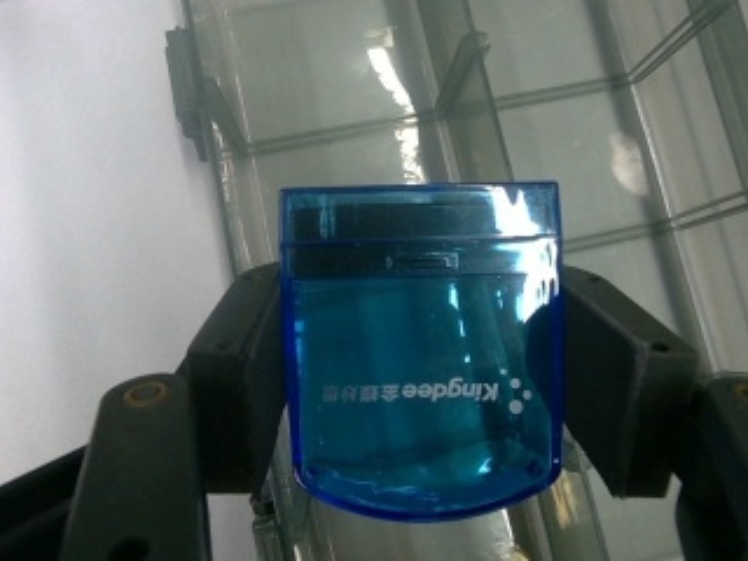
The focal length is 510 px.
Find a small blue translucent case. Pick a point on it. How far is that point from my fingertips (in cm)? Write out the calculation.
Where the fingertips would meet: pixel (408, 309), depth ≈ 11.2 cm
Small blue translucent case: pixel (421, 265), depth ≈ 8.0 cm
Ahead = object depth - fingertip depth = 8.0 - 11.2 = -3.2 cm
Right of the fingertips ≈ 0.0 cm
Down from the fingertips ≈ -0.9 cm
Total distance = sqrt(ahead^2 + right^2 + down^2) = sqrt((-3.2)^2 + 0.0^2 + (-0.9)^2) = 3.3 cm
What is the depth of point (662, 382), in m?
0.068
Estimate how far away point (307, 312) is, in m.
0.081
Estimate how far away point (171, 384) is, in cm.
6.8
